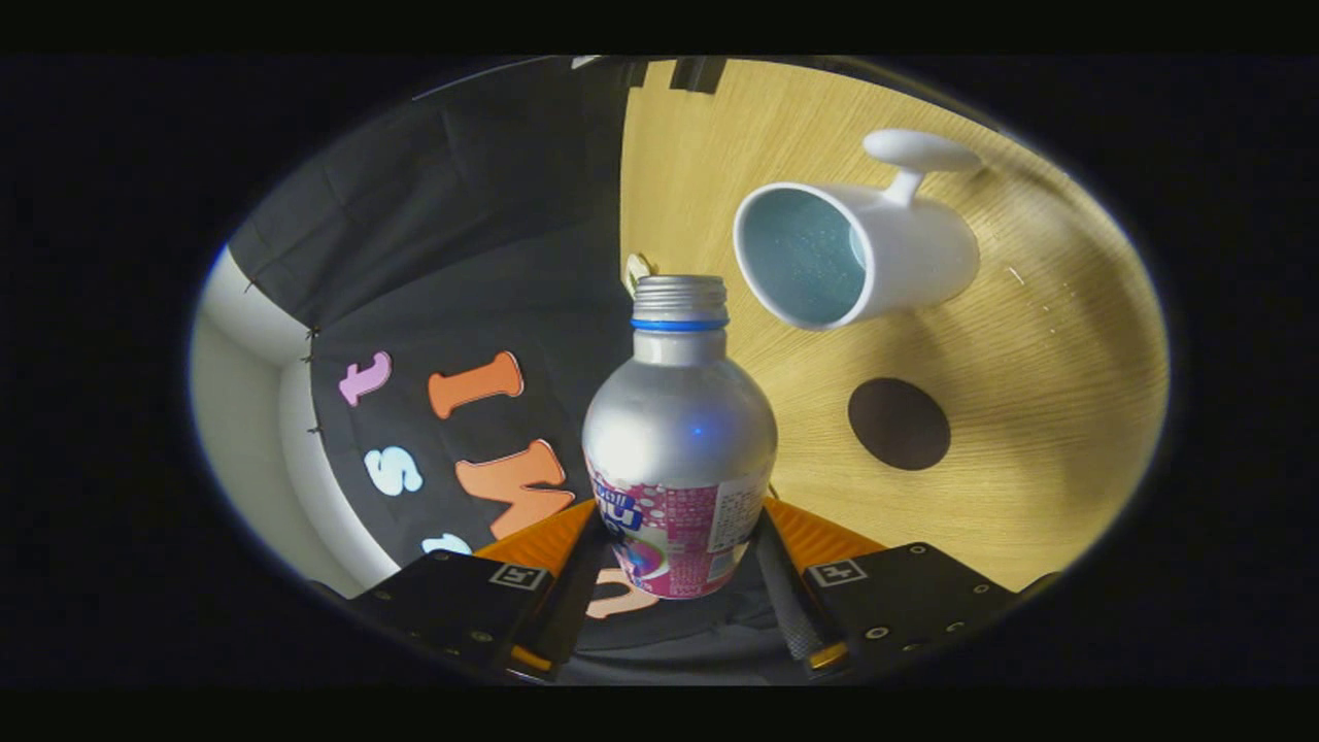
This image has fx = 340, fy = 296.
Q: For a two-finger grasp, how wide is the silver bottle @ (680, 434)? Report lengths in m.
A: Probably around 0.060 m.
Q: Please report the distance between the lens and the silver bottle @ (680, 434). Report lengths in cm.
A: Close to 8.9 cm.
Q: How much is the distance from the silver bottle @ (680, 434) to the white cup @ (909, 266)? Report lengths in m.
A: Close to 0.089 m.
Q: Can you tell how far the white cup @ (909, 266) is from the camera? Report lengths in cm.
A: Maybe 7.5 cm.
